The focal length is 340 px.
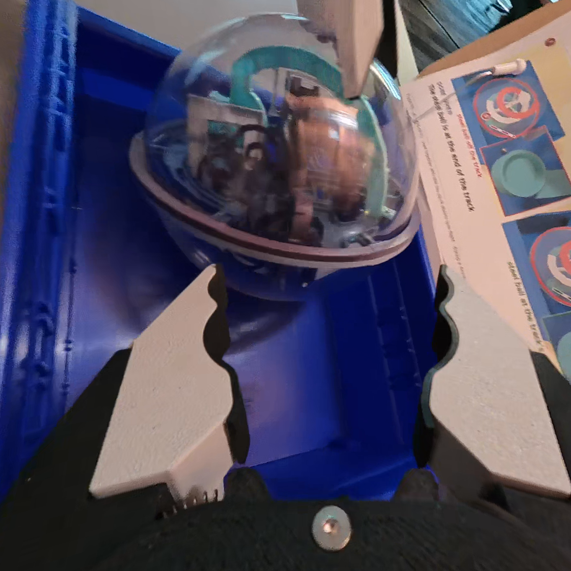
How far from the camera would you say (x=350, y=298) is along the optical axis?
0.275 metres

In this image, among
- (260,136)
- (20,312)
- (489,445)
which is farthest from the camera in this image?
(260,136)

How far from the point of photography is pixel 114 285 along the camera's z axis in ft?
0.738

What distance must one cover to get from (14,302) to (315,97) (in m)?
0.131

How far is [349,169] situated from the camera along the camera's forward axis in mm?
142

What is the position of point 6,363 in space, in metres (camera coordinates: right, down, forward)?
(-0.079, 0.023, 0.110)

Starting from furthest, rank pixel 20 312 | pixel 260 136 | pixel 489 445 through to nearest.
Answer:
pixel 260 136, pixel 20 312, pixel 489 445

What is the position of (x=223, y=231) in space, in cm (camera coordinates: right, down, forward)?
(-2.4, -2.2, 14.1)

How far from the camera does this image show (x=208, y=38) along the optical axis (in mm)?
161

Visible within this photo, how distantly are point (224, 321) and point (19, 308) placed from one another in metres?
0.067

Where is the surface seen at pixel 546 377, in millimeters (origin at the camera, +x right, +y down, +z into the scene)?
(62, 22, 71)

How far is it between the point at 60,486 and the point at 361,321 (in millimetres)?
222

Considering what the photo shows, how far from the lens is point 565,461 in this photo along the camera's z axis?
0.180 ft

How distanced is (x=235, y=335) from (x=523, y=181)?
0.229 metres

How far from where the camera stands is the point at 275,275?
160 mm

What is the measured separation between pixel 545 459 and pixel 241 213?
5.02 inches

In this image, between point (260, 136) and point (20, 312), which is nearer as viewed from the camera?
point (20, 312)

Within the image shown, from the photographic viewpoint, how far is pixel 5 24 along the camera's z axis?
0.253m

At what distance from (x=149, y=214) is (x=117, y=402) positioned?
7.71 inches

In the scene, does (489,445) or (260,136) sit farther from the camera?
(260,136)

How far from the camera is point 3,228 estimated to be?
0.392 feet

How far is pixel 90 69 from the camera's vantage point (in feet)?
0.797
